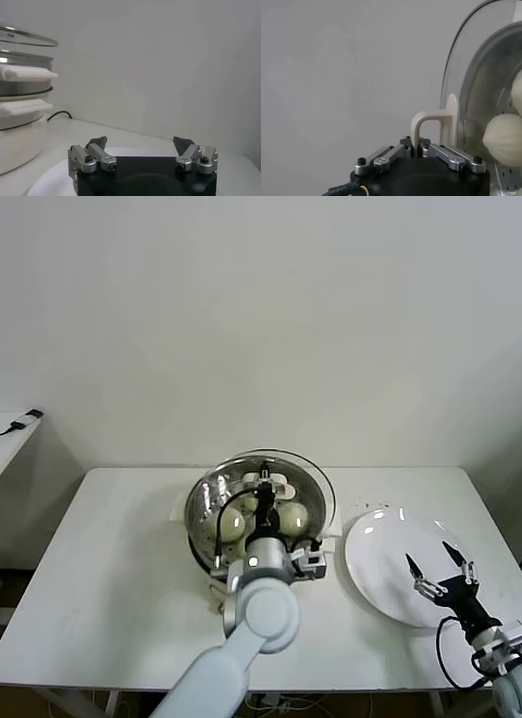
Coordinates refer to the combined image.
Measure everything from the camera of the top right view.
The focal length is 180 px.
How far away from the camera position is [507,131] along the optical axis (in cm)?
23.1

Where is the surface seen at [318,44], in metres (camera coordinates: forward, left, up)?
(0.508, 0.204, 0.150)

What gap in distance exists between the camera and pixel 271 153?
56.4cm

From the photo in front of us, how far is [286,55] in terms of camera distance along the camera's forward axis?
1.708ft

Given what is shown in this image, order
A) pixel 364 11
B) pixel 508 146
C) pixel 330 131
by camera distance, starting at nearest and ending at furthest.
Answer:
pixel 508 146 → pixel 364 11 → pixel 330 131

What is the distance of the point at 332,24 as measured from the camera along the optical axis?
1.631ft

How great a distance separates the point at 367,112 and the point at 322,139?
163mm

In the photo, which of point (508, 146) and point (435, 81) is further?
point (435, 81)

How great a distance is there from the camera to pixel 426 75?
0.494 m

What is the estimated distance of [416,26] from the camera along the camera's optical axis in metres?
0.477

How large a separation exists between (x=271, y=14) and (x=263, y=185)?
1.696ft

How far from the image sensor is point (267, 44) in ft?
1.710

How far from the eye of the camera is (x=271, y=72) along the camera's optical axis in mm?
531

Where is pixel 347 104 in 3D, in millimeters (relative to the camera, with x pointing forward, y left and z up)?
(522, 126, -18)

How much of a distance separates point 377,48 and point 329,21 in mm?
152

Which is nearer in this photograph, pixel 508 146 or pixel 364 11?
pixel 508 146

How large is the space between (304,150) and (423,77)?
422mm
